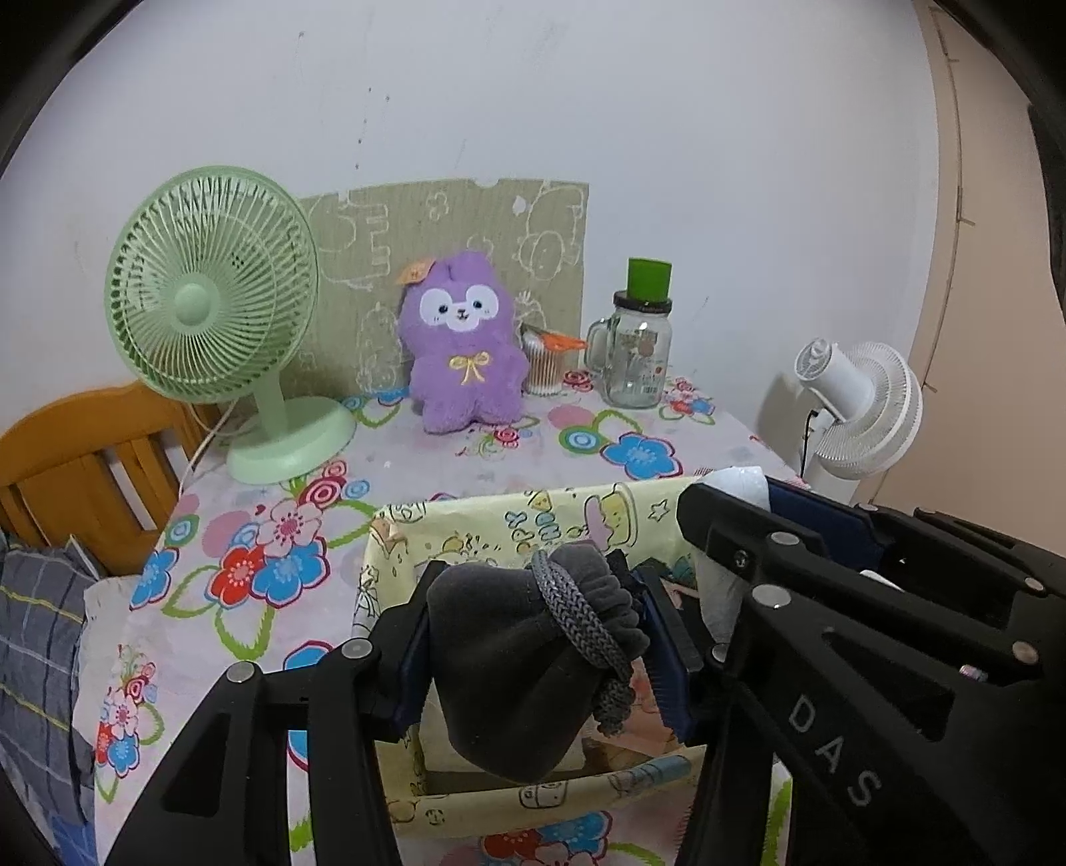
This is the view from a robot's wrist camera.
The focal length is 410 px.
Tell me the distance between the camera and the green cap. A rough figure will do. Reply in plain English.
The range from the camera to the green cap is 417 mm.
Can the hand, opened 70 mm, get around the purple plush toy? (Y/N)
N.
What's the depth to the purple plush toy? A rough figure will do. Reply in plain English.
Looking through the camera, the purple plush toy is about 423 mm away.
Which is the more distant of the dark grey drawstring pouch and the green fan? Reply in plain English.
When the dark grey drawstring pouch and the green fan are compared by camera distance, the farther is the green fan.
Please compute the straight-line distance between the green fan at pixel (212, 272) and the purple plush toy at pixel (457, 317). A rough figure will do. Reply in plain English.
The vector from the green fan at pixel (212, 272) to the purple plush toy at pixel (457, 317) has a length of 265 mm.
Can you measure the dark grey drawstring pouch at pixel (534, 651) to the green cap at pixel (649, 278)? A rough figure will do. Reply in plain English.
As the crow flies, the dark grey drawstring pouch at pixel (534, 651) to the green cap at pixel (649, 278) is 440 mm.
